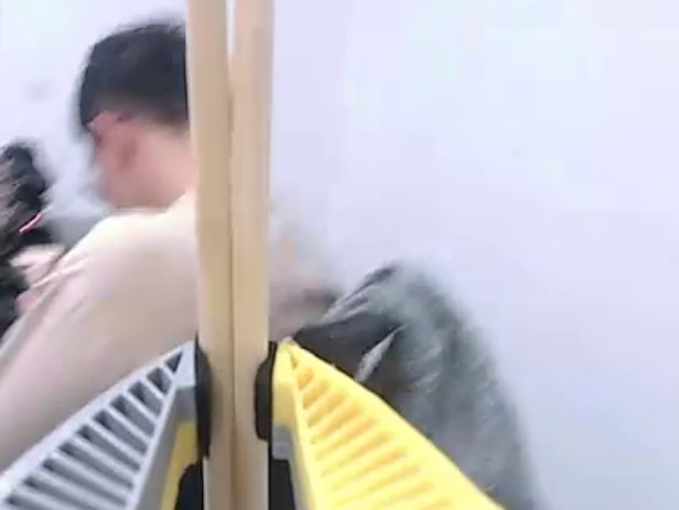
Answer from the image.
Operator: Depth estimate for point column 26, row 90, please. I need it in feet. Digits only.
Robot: 6.4
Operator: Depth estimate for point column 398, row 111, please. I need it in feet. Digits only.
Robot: 4.5
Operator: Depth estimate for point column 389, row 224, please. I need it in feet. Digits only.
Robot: 4.6
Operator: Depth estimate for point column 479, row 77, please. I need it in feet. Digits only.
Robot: 3.9
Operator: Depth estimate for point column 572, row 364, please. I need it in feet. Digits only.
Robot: 3.5
